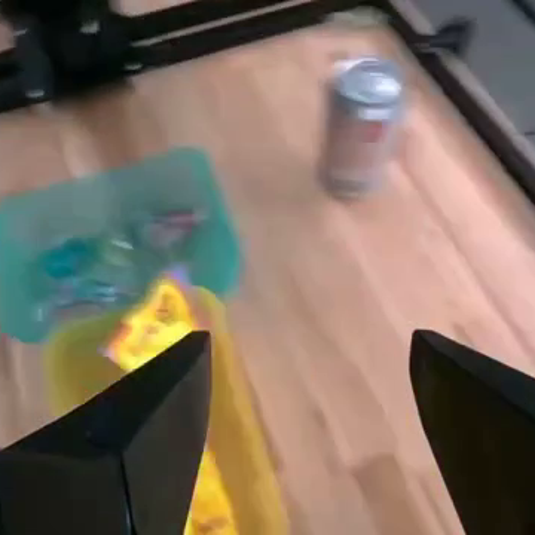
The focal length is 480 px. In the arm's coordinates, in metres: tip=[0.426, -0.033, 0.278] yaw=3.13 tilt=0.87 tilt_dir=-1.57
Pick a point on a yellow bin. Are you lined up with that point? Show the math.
Yellow bin: at (82, 372)
Spot straight below the gripper: (293, 481)
Error right in the picture ≈ -0.156 m
Error up in the picture ≈ 0.069 m
Picture right, in the arm's axes = (cos(yaw), sin(yaw)) = (cos(3.13), sin(3.13)) = (-1.000, 0.012)
Picture up, in the arm's axes = (-sin(yaw), cos(yaw)) = (-0.012, -1.000)
Move = error right × picture right + error up × picture up = -0.156 × (-1.000, 0.012) + 0.069 × (-0.012, -1.000) = (0.155, -0.071) m
Target = tip + move = (0.426, -0.033) + (0.155, -0.071) = (0.581, -0.104) m
Length of the move = √(0.155² + (-0.071)²) = 0.170 m
Lined up (within 0.02 m)? 0.170 ≥ 0.02, so no
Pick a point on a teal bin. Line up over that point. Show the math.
Teal bin: at (86, 237)
Spot straight below the gripper: (293, 481)
Error right in the picture ≈ -0.184 m
Error up in the picture ≈ 0.202 m
Picture right, in the arm's axes = (cos(yaw), sin(yaw)) = (cos(3.13), sin(3.13)) = (-1.000, 0.012)
Picture up, in the arm's axes = (-sin(yaw), cos(yaw)) = (-0.012, -1.000)
Move = error right × picture right + error up × picture up = -0.184 × (-1.000, 0.012) + 0.202 × (-0.012, -1.000) = (0.182, -0.204) m
Target = tip + move = (0.426, -0.033) + (0.182, -0.204) = (0.608, -0.237) m
Length of the move = √(0.182² + (-0.204)²) = 0.273 m
Lined up before the move (within 0.02 m)? 0.273 ≥ 0.02, so no
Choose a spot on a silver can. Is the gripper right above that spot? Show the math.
Silver can: at (367, 95)
Spot straight below the gripper: (293, 481)
Error right in the picture ≈ 0.060 m
Error up in the picture ≈ 0.262 m
Picture right, in the arm's axes = (cos(yaw), sin(yaw)) = (cos(3.13), sin(3.13)) = (-1.000, 0.012)
Picture up, in the arm's axes = (-sin(yaw), cos(yaw)) = (-0.012, -1.000)
Move = error right × picture right + error up × picture up = 0.060 × (-1.000, 0.012) + 0.262 × (-0.012, -1.000) = (-0.063, -0.261) m
Target = tip + move = (0.426, -0.033) + (-0.063, -0.261) = (0.363, -0.294) m
Length of the move = √((-0.063)² + (-0.261)²) = 0.268 m
Lined up (within 0.02 m)? 0.268 ≥ 0.02, so no
